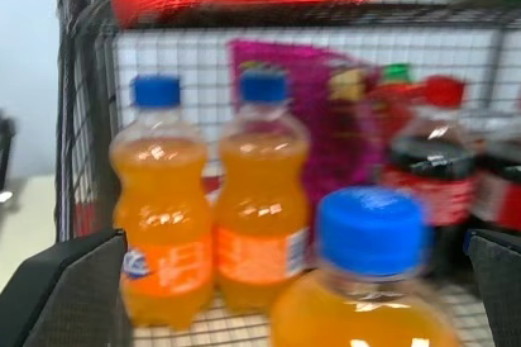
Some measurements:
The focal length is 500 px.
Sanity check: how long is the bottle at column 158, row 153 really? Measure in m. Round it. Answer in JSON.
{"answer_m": 0.17}

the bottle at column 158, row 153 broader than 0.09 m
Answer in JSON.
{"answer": false}

